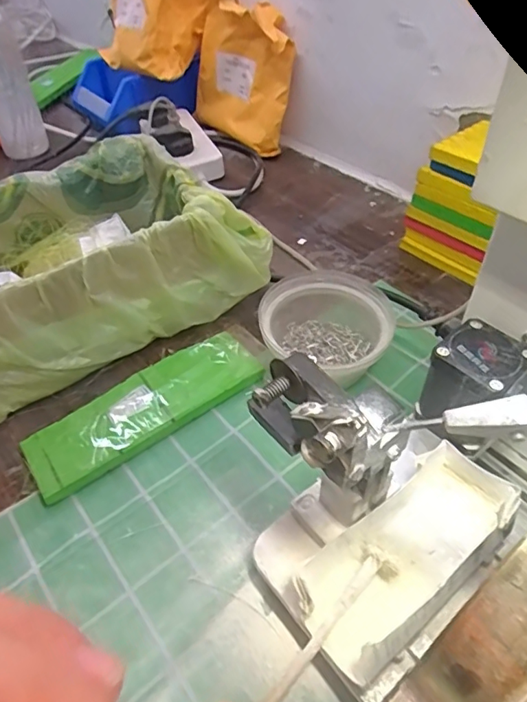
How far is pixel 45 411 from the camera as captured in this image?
0.390 meters

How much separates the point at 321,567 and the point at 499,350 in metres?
0.147

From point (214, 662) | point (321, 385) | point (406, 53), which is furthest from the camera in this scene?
point (406, 53)

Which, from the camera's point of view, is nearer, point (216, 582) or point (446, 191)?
point (216, 582)

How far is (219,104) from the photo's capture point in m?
0.680

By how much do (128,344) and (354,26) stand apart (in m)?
0.410

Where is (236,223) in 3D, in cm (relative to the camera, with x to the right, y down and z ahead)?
(-2.2, -10.4, 41.6)

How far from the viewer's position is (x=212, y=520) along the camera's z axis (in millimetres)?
333

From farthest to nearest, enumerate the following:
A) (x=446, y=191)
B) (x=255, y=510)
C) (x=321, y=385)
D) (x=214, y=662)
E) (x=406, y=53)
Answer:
(x=406, y=53), (x=446, y=191), (x=255, y=510), (x=214, y=662), (x=321, y=385)

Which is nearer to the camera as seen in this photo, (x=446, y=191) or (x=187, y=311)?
(x=187, y=311)

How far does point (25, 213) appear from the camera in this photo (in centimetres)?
42.2

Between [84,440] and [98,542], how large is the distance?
0.229 ft

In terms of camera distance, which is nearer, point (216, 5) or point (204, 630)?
point (204, 630)

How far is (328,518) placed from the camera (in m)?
0.302

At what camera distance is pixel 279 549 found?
11.77 inches

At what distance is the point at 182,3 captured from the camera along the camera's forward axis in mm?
611

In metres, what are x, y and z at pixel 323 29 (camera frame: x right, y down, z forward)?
(0.067, -0.355, 0.555)

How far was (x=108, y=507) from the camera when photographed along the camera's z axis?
1.104ft

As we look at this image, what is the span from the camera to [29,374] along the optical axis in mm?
373

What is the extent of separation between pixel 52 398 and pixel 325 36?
18.89 inches

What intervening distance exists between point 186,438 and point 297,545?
115 mm

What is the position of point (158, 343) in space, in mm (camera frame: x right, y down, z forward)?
(-88, -6, 427)

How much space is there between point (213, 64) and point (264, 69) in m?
0.096
